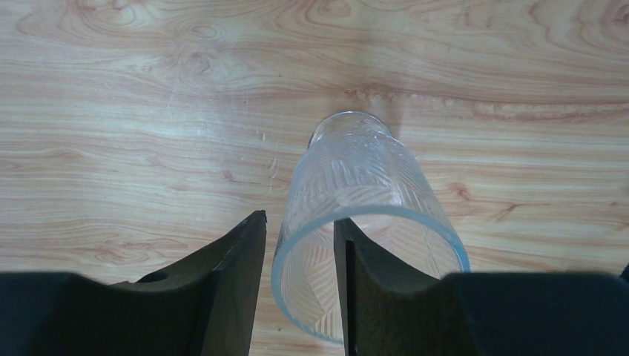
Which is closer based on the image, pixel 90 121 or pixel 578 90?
pixel 578 90

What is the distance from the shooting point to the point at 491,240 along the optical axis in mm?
237

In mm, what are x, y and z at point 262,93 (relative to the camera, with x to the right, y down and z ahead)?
(-29, -50, 193)

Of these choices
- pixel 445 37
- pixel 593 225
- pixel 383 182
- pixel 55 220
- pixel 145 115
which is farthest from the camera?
pixel 55 220

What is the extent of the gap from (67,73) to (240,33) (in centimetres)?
11.2

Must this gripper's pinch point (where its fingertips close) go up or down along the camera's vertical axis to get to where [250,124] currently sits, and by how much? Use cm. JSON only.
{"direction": "up", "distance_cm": 5.2}

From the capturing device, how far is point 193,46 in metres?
0.181

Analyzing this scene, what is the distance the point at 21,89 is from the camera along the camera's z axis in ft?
0.652

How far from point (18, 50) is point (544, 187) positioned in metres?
0.342

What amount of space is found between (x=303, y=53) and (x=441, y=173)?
0.389 feet

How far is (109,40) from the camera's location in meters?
0.182

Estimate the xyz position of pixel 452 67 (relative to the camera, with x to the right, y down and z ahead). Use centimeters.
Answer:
(8.0, -6.2, 18.0)

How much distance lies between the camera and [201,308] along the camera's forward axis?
0.064 meters

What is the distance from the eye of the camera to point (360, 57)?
0.591 ft

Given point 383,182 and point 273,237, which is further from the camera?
point 273,237

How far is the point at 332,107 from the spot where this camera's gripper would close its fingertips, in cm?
7.9

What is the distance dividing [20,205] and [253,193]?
18.3cm

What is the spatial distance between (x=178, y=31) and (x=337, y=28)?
0.292 feet

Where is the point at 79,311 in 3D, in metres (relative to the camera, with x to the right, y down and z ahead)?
(-0.026, 0.015, 0.035)

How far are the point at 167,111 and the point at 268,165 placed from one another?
0.073 meters

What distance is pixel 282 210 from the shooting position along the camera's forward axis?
233mm

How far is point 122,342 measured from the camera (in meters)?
0.044

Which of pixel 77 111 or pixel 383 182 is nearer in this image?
pixel 383 182

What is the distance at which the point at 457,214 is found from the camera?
8.96 inches

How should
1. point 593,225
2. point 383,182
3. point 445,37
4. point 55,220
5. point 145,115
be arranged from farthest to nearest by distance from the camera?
point 55,220
point 593,225
point 145,115
point 445,37
point 383,182

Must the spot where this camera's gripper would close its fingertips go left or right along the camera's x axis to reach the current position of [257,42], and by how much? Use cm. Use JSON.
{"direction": "left", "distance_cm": 2.5}

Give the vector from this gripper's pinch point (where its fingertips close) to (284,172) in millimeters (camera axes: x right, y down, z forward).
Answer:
(-12, -22, 69)
